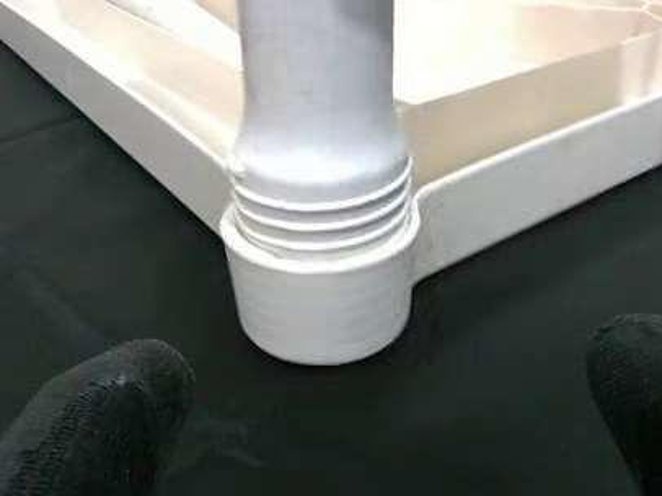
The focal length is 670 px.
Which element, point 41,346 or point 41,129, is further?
point 41,129

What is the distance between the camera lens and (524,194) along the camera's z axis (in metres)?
0.240

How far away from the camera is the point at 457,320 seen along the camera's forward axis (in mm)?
213

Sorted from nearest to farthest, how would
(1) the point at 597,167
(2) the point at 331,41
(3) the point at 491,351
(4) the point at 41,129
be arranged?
1. (2) the point at 331,41
2. (3) the point at 491,351
3. (1) the point at 597,167
4. (4) the point at 41,129

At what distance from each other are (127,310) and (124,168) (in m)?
0.111

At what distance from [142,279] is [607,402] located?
0.179 m

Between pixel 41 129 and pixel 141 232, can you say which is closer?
pixel 141 232

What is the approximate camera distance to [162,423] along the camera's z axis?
8.7cm

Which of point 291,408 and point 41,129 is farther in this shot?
point 41,129

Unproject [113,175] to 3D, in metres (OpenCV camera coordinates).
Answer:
(-0.100, -0.033, 0.308)

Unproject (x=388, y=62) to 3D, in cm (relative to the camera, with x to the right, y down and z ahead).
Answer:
(1.4, -4.5, 16.4)

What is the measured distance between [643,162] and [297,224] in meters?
0.186

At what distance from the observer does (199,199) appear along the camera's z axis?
0.246 metres

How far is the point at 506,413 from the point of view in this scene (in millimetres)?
179

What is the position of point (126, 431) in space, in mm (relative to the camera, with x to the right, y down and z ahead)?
(-24, 22, 77)

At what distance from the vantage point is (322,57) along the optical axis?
5.95 inches

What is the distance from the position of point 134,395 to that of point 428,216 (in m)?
0.145

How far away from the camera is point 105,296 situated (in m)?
0.230

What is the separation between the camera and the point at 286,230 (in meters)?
0.168

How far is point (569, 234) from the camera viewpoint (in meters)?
0.254

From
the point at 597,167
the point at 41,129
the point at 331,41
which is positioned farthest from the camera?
the point at 41,129

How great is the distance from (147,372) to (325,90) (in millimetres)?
89

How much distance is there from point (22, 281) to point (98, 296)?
33 mm
